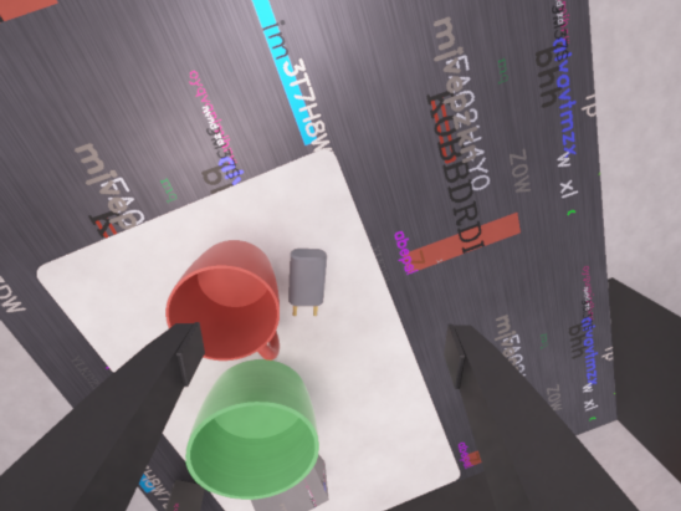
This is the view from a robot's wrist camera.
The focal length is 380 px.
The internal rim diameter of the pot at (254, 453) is 11 centimeters.
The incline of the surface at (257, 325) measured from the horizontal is 84 deg.
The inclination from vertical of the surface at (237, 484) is 2 deg.
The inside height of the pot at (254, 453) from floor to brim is 6 centimeters.
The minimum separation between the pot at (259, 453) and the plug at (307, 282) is 6 centimeters.
